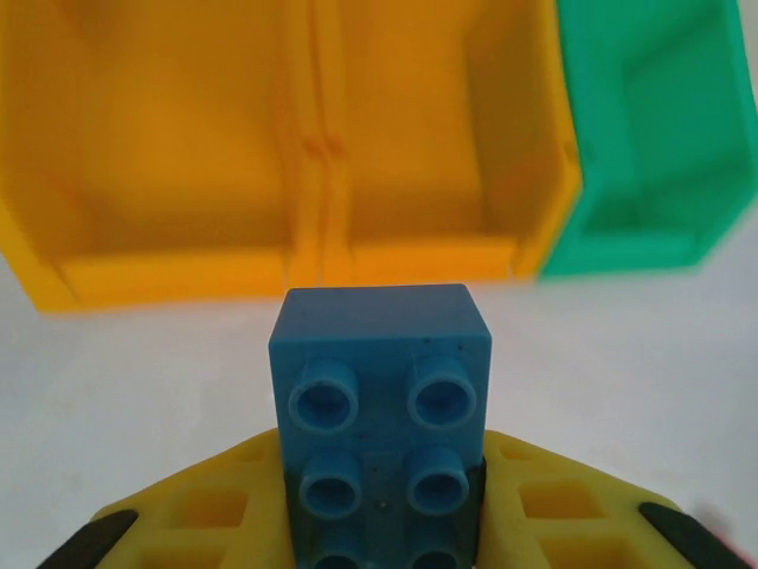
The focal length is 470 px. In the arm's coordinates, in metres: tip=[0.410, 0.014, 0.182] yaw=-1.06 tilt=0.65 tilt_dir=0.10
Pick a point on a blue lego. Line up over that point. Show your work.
Blue lego: at (381, 392)
Where the gripper would land: (387, 457)
Gap right in the image: about -0.009 m
Gap up in the image: about 0.015 m
Image right, in the arm's axes = (cos(yaw), sin(yaw)) = (cos(-1.06), sin(-1.06)) = (0.489, -0.872)
Image up, in the arm's axes = (-sin(yaw), cos(yaw)) = (0.872, 0.489)
Move = gap right * image right + gap up * image up = -0.009 * (0.489, -0.872) + 0.015 * (0.872, 0.489) = (0.009, 0.015) m
New position = tip + move = (0.410, 0.014) + (0.009, 0.015) = (0.419, 0.029) m
Distance to move = sqrt(0.009^2 + 0.015^2) = 0.017 m
Lined up already (within 0.02 m)? 0.017 < 0.02, so yes
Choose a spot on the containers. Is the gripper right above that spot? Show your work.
Containers: at (321, 260)
Where the gripper would land: (387, 457)
Gap right in the image: about 0.005 m (measured in the arm's xy plane; from this camera angle, the point appears left of the landing spot)
Gap up in the image: about 0.062 m
Image right, in the arm's axes = (cos(yaw), sin(yaw)) = (cos(-1.06), sin(-1.06)) = (0.489, -0.872)
Image up, in the arm's axes = (-sin(yaw), cos(yaw)) = (0.872, 0.489)
Move = gap right * image right + gap up * image up = 0.005 * (0.489, -0.872) + 0.062 * (0.872, 0.489) = (0.057, 0.026) m
New position = tip + move = (0.410, 0.014) + (0.057, 0.026) = (0.467, 0.040) m
Distance to move = sqrt(0.057^2 + 0.026^2) = 0.063 m
Lined up (within 0.02 m)? 0.063 >= 0.02, so no
